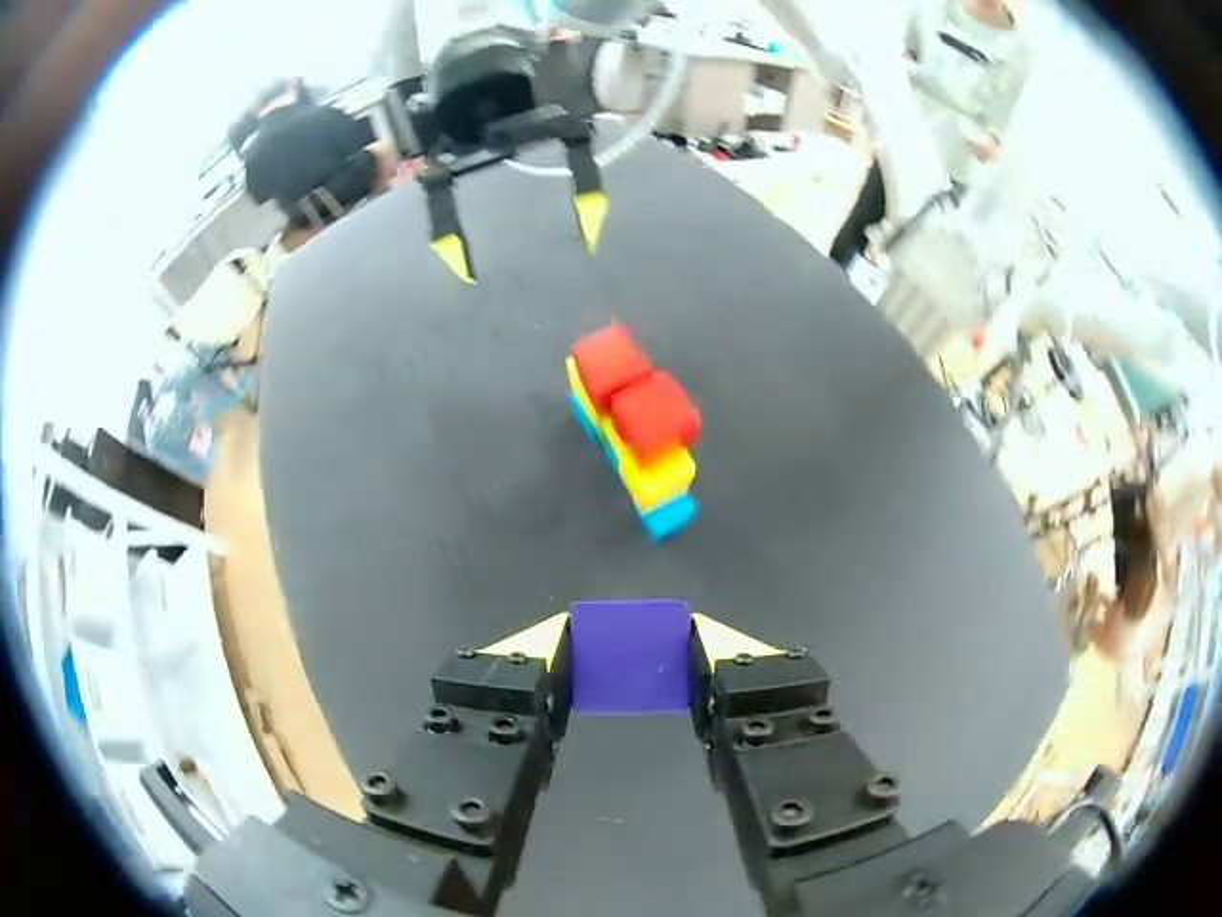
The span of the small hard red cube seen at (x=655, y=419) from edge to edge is 1.5 in.
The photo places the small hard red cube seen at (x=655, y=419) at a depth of 7.2 in.
